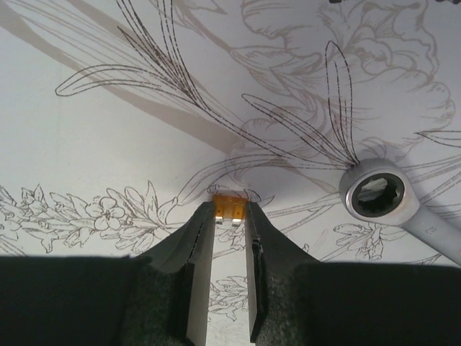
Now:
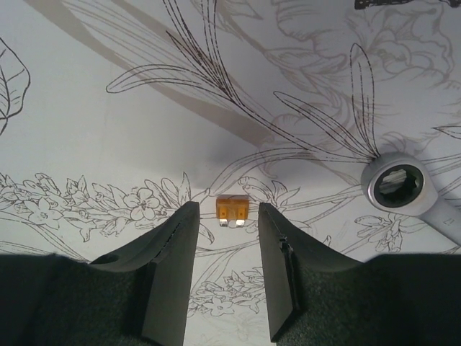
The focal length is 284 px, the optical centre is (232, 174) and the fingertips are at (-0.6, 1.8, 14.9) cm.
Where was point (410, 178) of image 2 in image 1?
[390, 186]
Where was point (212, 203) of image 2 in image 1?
[181, 212]
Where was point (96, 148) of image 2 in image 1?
[51, 156]
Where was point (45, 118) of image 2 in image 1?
out of view
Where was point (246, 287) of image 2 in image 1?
[222, 296]
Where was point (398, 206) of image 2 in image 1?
[378, 216]
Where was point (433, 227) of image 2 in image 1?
[414, 235]
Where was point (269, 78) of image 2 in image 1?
[236, 79]
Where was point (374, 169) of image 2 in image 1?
[353, 176]
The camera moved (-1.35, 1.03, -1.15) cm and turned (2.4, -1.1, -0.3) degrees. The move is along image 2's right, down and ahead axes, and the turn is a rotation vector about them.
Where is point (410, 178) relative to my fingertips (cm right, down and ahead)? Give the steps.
Same point in image 1: (390, 186)
Lens distortion: small
Corrected for the turn = (390, 186) rotated by (-2.4, 1.1, 0.3) degrees = (398, 199)
Parallax in y = 199 − 178 = 21 px
Pixels from centre = 199 − 174 = 25 px
Depth = (focal length × move down − pixels from centre × move ahead) ÷ parallax = (284 × 1.03 − 25 × (-1.15)) ÷ 21 = (292.52 − (-28.75)) ÷ 21 = 321.27 ÷ 21 = 15.3 cm
Right of the camera = (x − centre x) × depth ÷ focal length = (410 − 232) × 15.3 ÷ 284 = 9.6 cm
Down from the camera = (y − centre y) × depth ÷ focal length = (178 − 174) × 15.3 ÷ 284 = 0.2 cm
Offset = (right, down, depth) − fingertips = (9.6, 0.2, 15.3) − (-0.6, 1.8, 14.9) = (10.2, -1.6, 0.4) cm
Would the fingertips close on that exact spot? no
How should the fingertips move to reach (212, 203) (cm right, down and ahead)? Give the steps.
Same point in image 1: (181, 212)
Lens distortion: small
Corrected for the turn = (181, 212) rotated by (-2.4, 1.1, 0.3) degrees = (186, 224)
Parallax in x = 186 − 212 = -26 px
Pixels from centre = 186 − 232 = -46 px
Depth = (focal length × move right − pixels from centre × move ahead) ÷ parallax = (284 × (-1.35) − (-46) × (-1.15)) ÷ (-26) = (-383.4 − 52.9) ÷ (-26) = -436.3 ÷ (-26) = 16.8 cm
Right of the camera = (x − centre x) × depth ÷ focal length = (212 − 232) × 16.8 ÷ 284 = -1.2 cm
Down from the camera = (y − centre y) × depth ÷ focal length = (203 − 174) × 16.8 ÷ 284 = 1.7 cm
Offset = (right, down, depth) − fingertips = (-1.2, 1.7, 16.8) − (-0.6, 1.8, 14.9) = (-0.6, -0.1, 1.9) cm
Would the fingertips close on that exact spot? maybe
